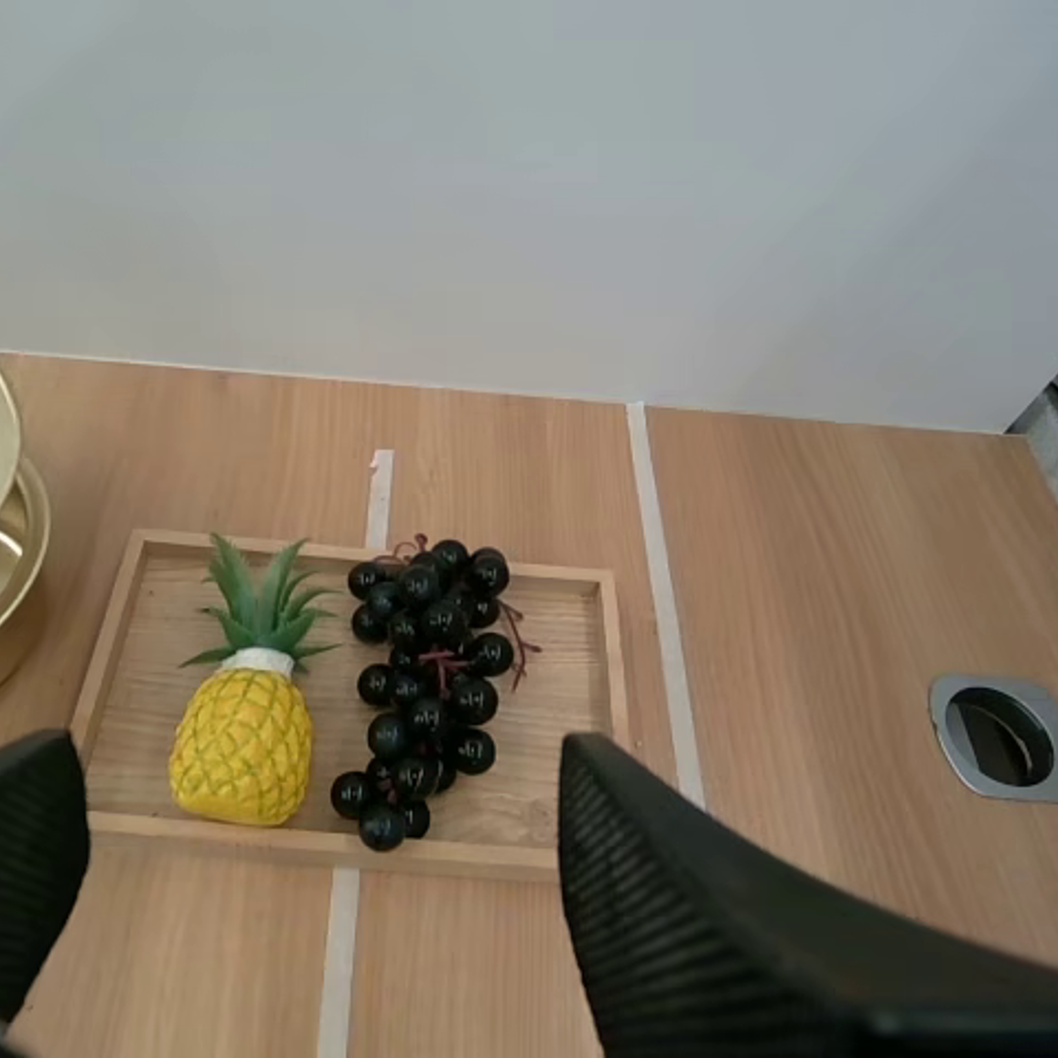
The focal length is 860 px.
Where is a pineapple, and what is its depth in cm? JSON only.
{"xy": [239, 770], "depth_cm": 34.5}
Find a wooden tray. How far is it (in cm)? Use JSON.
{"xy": [492, 825], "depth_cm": 39.4}
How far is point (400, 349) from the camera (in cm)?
54.3
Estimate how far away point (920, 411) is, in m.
0.562
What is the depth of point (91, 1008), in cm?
34.8
